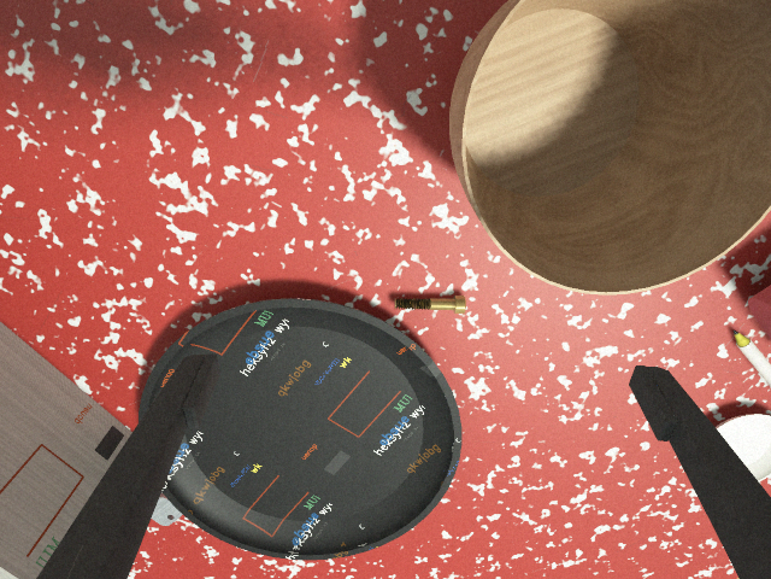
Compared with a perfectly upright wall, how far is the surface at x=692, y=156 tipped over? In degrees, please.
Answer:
Approximately 7°
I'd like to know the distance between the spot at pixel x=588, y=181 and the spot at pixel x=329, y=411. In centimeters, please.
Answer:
Approximately 18 centimeters
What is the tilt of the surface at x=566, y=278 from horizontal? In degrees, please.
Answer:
Approximately 90°
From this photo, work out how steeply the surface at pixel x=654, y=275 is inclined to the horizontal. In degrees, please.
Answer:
Approximately 90°
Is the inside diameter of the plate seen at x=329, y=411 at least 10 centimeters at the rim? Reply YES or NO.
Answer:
YES
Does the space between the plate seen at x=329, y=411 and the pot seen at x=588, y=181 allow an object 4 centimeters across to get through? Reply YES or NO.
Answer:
YES
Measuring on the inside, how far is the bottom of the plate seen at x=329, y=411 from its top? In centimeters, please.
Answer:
Approximately 1 centimeter
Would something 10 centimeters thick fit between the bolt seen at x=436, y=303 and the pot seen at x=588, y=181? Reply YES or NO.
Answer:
NO
